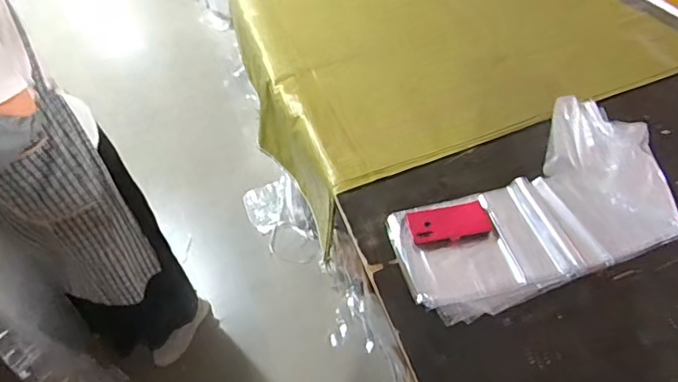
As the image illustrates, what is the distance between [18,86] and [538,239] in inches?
40.13

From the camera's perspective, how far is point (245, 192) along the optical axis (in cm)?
223.7

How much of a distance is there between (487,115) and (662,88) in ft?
1.568

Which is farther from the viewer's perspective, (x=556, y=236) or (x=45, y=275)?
(x=45, y=275)

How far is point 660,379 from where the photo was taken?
84.3 centimetres

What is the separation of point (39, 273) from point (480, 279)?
1098 millimetres

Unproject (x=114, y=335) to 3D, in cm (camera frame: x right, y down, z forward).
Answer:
(-70.4, 45.3, 162.2)

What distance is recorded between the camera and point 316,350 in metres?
1.641

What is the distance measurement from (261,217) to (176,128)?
747 mm

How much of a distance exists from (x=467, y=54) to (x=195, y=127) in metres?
1.440

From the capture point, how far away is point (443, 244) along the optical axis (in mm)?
1046

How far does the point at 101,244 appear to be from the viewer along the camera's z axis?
1274 millimetres

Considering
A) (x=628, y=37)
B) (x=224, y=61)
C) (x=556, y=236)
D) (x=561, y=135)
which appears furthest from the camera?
(x=224, y=61)

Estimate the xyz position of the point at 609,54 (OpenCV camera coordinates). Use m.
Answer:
(0.854, -0.431, 1.615)

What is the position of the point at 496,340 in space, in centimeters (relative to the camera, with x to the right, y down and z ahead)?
(27.7, 26.3, 90.2)

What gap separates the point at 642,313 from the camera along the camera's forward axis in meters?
0.918

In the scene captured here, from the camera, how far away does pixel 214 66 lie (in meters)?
2.788

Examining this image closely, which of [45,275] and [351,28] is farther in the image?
[351,28]

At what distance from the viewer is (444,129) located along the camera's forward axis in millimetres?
1265

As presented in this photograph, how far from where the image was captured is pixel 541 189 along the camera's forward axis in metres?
1.119

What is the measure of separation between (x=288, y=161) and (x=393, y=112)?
394 millimetres

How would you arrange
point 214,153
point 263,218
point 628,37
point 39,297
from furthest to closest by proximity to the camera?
point 214,153, point 263,218, point 628,37, point 39,297

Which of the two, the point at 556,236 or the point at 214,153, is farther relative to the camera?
the point at 214,153
